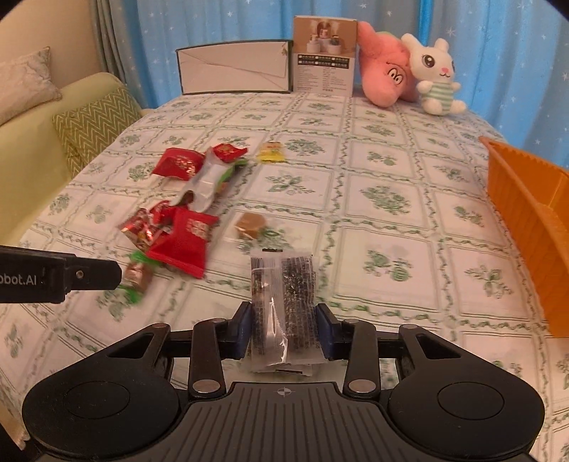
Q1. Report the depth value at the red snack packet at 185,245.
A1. 19.3 centimetres

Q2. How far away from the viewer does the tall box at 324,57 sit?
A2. 45.2 centimetres

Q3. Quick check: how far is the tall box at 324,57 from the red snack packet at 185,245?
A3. 49.9 centimetres

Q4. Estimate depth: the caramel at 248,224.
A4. 21.4 centimetres

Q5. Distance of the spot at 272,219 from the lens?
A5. 23.8 centimetres

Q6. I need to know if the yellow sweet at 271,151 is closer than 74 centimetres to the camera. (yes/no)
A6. Yes

